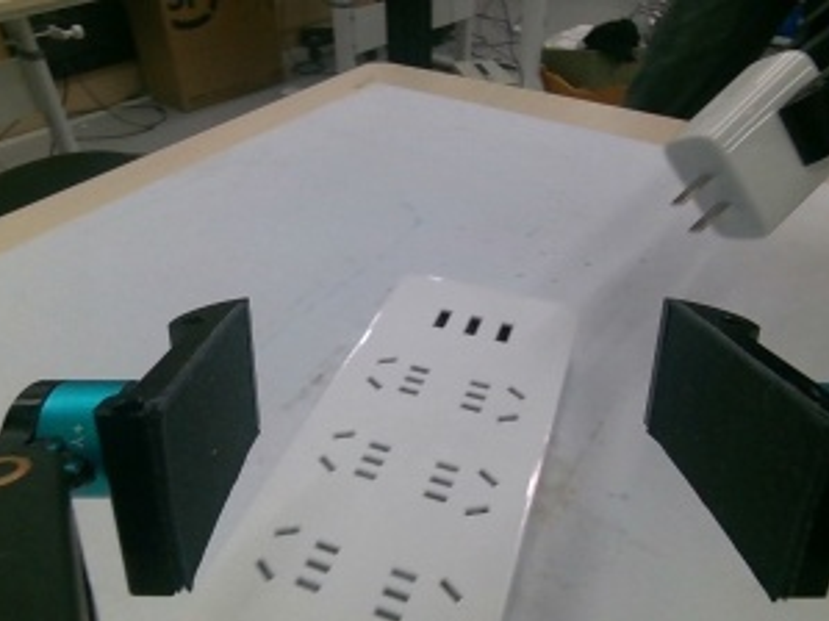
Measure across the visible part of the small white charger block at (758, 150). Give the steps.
Actual size ≈ 4.8 cm
Edges: (713, 103), (805, 199)
Size in pixels = √((805 − 713)² + (199 − 103)²) = 133 px
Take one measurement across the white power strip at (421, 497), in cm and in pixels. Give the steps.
Actual size ≈ 8.4 cm
Edges: (281, 461), (522, 524)
Size in pixels = √((522 − 281)² + (524 − 461)²) = 249 px
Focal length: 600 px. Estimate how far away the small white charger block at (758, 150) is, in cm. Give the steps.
Distance from the camera = focal length × actual size ÷ size in pixels = 600 × 4.8 ÷ 133 = 21.7 cm
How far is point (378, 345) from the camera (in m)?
0.257
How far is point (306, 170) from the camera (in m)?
0.456
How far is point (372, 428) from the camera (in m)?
0.221
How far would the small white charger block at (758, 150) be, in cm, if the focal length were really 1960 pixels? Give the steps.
Distance from the camera = focal length × actual size ÷ size in pixels = 1960 × 4.8 ÷ 133 = 70.7 cm
